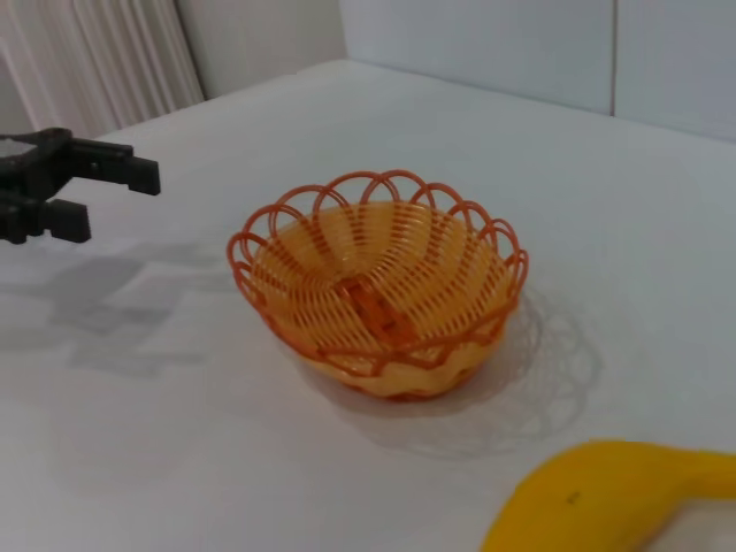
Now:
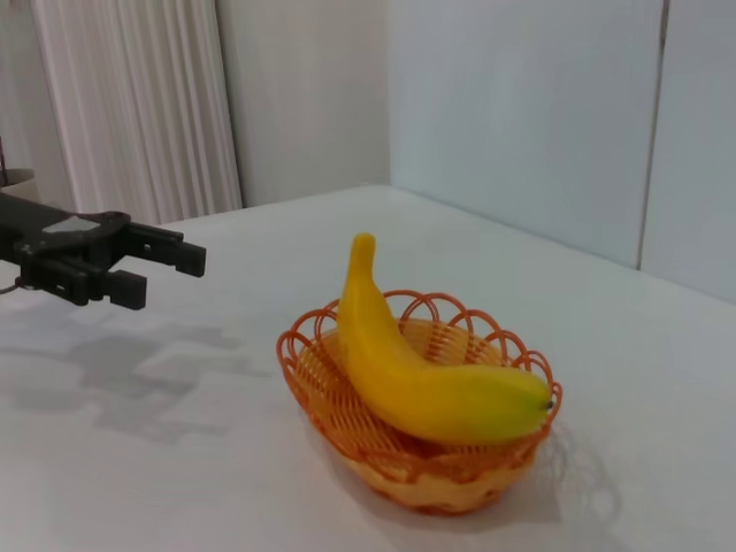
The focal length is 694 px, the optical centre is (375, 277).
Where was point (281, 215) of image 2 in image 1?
[236, 109]
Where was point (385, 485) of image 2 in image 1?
[353, 380]
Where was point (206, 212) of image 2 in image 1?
[172, 116]
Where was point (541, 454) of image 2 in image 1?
[515, 325]
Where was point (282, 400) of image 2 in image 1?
[248, 305]
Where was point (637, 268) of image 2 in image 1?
[611, 114]
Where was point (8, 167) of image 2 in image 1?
out of view
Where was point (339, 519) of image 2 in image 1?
[313, 418]
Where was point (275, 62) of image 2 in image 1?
out of view
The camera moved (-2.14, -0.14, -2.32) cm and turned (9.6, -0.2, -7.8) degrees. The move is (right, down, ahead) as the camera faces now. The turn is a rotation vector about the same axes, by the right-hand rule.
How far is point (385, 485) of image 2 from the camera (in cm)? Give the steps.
In image 1: (353, 380)
Lens distortion: small
Without the rotation = (353, 380) rotated by (-9.6, 0.2, 7.8) degrees = (332, 499)
Shift in x = 332 - 385 = -53 px
Pixels from centre = 332 - 375 = -43 px
Depth = (focal length * move right - pixels from centre * move ahead) / shift = (694 * (-2.14) - (-43) * (-2.32)) / (-53) = (-1485.16 - 99.76) / (-53) = -1584.92 / (-53) = 29.9 cm
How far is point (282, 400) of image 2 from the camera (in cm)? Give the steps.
In image 1: (248, 305)
Lens distortion: small
Without the rotation = (248, 305) rotated by (-9.6, 0.2, 7.8) degrees = (237, 405)
Shift in x = 237 - 282 = -45 px
Pixels from centre = 237 - 375 = -138 px
Depth = (focal length * move right - pixels from centre * move ahead) / shift = (694 * (-2.14) - (-138) * (-2.32)) / (-45) = (-1485.16 - 320.16) / (-45) = -1805.32 / (-45) = 40.1 cm
